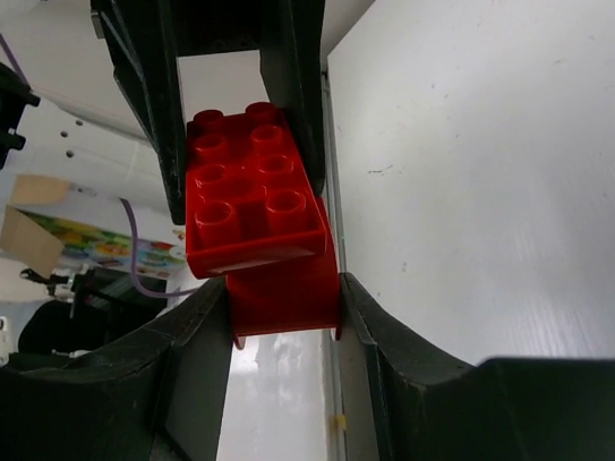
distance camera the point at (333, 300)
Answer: 12.8 cm
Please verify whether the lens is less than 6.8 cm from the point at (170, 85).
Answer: no
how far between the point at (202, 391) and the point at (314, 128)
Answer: 7.7 cm
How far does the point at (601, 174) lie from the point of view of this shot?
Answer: 29.3 cm
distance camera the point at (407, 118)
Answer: 47.9 cm
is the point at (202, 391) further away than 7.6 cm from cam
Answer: yes
